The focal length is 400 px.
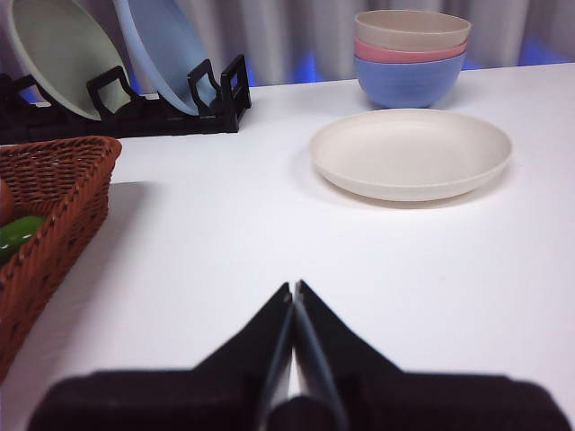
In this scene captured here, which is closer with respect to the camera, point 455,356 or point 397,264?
point 455,356

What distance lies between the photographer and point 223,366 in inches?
3.09

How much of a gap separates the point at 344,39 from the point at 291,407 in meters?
0.693

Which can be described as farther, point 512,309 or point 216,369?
point 512,309

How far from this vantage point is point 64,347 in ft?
0.853

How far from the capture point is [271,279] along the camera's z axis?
29.7cm

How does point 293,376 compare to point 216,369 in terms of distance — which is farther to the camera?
point 293,376

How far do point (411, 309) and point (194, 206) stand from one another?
0.230m

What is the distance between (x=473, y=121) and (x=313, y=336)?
0.417 meters

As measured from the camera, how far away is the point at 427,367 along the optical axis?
22.6 centimetres

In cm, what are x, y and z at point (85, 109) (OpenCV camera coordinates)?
(-28.7, -14.5, 56.0)

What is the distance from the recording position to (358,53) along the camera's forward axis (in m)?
0.526

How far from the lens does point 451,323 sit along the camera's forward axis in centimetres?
24.9

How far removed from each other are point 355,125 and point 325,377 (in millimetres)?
433

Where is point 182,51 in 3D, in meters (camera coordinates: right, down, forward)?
(-0.164, -0.239, 0.598)

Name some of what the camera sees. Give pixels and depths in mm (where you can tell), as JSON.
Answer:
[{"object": "cream plate", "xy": [411, 153], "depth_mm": 440}, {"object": "green cucumber", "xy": [17, 234], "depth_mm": 299}, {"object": "basket", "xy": [63, 194]}]

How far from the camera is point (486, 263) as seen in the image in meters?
0.292

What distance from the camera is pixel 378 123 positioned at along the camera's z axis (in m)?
0.491
